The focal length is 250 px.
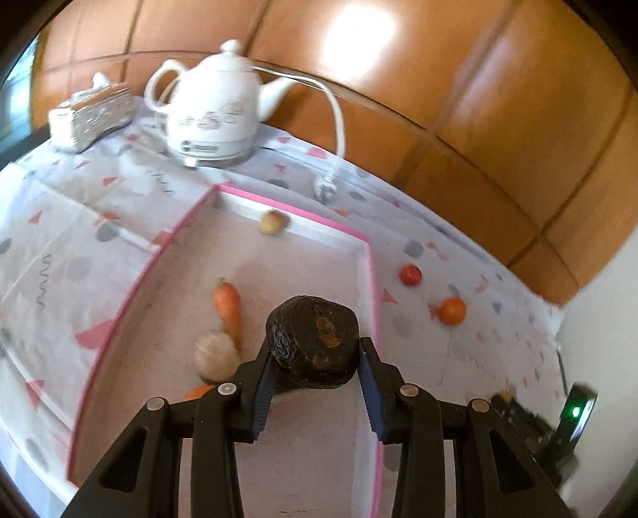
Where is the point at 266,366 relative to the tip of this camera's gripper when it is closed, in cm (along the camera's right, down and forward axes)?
(-2.0, 0.2, -3.7)

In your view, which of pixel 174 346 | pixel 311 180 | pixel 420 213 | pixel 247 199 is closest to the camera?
pixel 174 346

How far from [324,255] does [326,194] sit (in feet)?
0.419

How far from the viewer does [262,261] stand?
0.231 m

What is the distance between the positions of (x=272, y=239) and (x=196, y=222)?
8.3 cm

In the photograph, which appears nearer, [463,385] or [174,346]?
[174,346]

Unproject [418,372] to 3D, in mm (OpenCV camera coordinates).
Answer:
(105, 99, 224)

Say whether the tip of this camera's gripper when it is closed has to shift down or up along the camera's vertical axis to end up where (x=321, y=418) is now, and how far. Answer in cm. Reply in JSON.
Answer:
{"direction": "down", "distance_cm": 6.9}

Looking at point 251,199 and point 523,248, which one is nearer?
point 251,199

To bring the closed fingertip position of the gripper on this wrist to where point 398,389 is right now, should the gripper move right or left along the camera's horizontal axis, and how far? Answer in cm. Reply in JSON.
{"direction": "right", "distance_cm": 2.9}

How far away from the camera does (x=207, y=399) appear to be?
6.8 cm

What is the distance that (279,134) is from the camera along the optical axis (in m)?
0.392

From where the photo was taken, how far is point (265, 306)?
0.666 ft

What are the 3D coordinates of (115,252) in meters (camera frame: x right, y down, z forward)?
(-0.191, -0.023, 0.173)

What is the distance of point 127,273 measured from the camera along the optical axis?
0.553 feet

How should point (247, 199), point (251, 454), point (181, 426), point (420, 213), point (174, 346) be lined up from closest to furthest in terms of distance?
point (181, 426)
point (251, 454)
point (174, 346)
point (247, 199)
point (420, 213)

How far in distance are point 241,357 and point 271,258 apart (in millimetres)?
105

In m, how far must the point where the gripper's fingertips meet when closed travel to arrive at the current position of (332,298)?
0.108

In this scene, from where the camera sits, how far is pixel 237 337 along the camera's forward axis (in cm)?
16.8

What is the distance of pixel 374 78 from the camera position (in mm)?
313

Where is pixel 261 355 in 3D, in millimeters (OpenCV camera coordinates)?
(-24, 34, 100)

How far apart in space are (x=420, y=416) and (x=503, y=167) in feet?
1.711

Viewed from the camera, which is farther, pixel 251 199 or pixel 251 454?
pixel 251 199

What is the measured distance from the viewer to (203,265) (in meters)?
0.202

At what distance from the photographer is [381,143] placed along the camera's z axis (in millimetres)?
398

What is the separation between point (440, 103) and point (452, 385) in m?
0.448

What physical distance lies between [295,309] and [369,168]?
1.361ft
